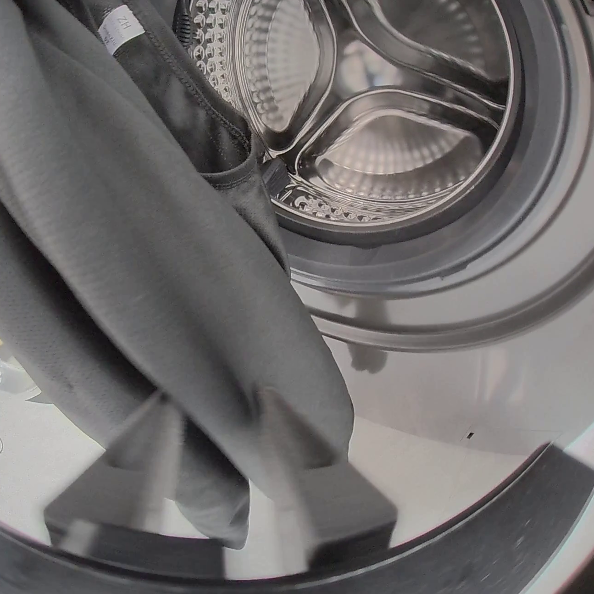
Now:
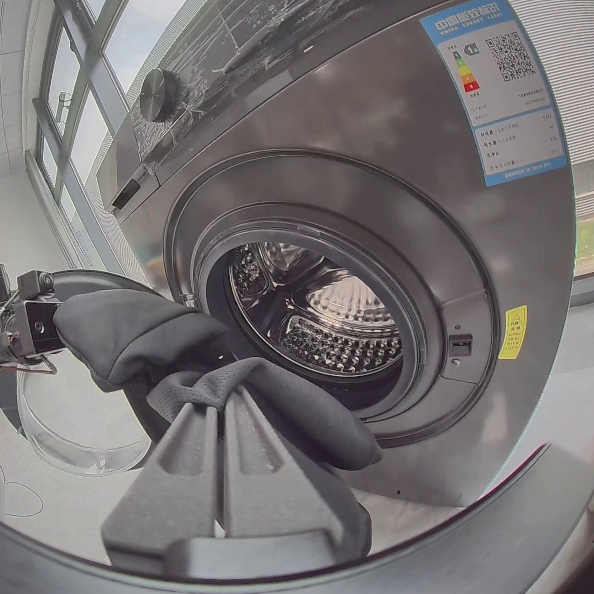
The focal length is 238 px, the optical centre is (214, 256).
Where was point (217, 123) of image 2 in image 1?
out of view
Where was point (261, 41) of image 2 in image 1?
out of view
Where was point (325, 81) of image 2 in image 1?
out of view
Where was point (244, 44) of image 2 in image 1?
out of view
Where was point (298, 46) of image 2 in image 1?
out of view
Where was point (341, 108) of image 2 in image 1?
out of view
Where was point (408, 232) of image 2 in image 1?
out of view
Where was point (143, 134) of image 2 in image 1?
out of view
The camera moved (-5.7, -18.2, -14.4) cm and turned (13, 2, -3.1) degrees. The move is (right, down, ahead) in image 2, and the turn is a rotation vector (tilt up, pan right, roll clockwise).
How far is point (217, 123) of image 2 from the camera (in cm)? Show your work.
Match in image 1: out of view, so can't triangulate
Estimated depth: about 20.3 cm
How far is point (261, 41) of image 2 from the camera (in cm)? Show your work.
Match in image 1: out of view, so can't triangulate
Estimated depth: about 13.7 cm
